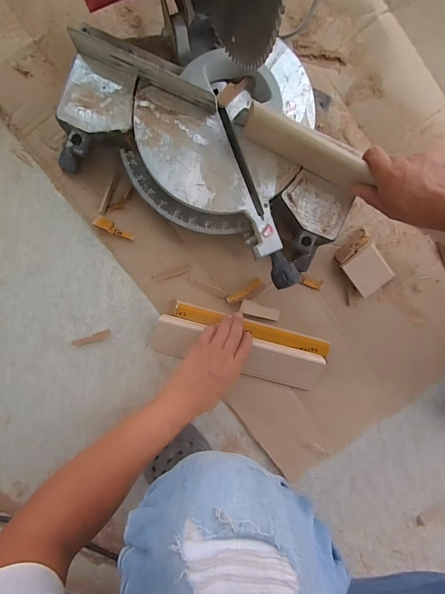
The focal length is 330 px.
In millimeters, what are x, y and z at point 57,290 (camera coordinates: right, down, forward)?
(-292, -10, 551)

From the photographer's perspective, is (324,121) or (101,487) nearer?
(101,487)

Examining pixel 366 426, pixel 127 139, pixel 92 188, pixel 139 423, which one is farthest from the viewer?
pixel 366 426

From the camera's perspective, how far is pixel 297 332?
1.958ft

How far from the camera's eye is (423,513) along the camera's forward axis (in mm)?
662

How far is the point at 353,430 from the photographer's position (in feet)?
2.083

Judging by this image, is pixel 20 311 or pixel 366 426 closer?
pixel 20 311

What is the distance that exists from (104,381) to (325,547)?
17.79 inches

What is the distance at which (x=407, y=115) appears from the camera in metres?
0.573

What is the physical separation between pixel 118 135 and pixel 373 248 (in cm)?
45.1

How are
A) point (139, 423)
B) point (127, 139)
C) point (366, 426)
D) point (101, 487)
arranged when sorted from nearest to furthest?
point (101, 487) < point (139, 423) < point (127, 139) < point (366, 426)

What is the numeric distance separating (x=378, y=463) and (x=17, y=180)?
82.4 cm

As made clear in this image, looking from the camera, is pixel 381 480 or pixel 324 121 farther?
pixel 381 480

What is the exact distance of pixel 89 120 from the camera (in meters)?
0.451

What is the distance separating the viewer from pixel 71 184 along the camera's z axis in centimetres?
53.3

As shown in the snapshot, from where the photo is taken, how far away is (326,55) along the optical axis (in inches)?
21.87

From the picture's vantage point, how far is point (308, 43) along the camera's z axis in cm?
54.9

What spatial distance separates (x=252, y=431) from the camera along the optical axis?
61.7cm

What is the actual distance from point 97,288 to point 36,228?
0.143 meters

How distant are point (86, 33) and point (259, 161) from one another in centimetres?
27.4

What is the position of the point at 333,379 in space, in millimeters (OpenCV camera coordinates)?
(194, 146, 605)

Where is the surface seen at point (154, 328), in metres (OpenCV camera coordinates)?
(-0.125, 0.056, 0.576)

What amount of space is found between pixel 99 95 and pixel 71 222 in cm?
20.0
